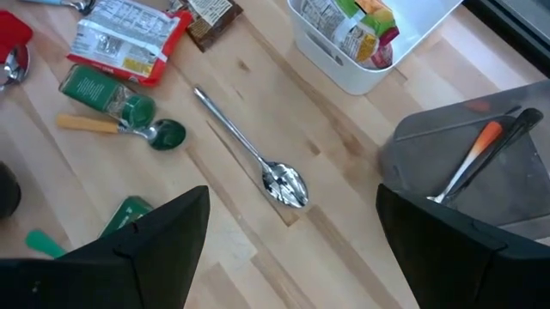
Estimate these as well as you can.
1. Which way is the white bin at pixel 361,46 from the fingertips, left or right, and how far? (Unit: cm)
right: 7.1 cm
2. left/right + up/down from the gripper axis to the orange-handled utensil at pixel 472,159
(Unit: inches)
right: 8.5 in / down: 2.4 in
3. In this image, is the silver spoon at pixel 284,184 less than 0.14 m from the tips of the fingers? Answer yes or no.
no
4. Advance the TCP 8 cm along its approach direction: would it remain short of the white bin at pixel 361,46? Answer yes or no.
yes
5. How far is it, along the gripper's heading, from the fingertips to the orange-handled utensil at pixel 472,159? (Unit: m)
0.197 m
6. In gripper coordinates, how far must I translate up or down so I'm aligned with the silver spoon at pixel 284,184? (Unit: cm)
down: 9.4 cm
